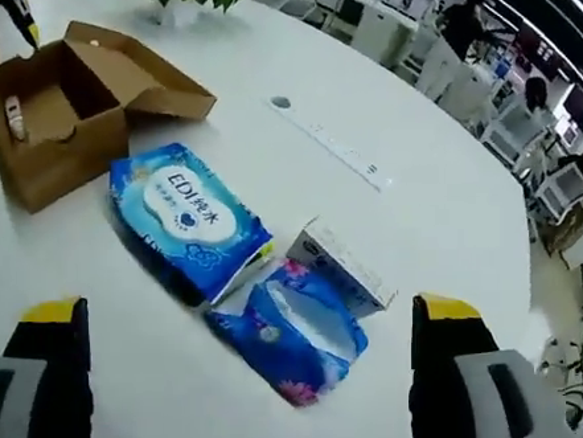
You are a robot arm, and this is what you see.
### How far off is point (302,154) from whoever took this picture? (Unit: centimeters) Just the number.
43.1

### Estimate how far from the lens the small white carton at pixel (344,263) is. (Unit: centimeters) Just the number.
26.6

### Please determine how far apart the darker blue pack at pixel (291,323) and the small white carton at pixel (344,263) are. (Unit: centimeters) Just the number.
7.9

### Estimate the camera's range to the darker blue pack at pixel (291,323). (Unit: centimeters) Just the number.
22.1

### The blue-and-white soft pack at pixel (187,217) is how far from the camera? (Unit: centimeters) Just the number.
25.9

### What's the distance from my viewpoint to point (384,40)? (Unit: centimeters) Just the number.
243.3

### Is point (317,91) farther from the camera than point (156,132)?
Yes.

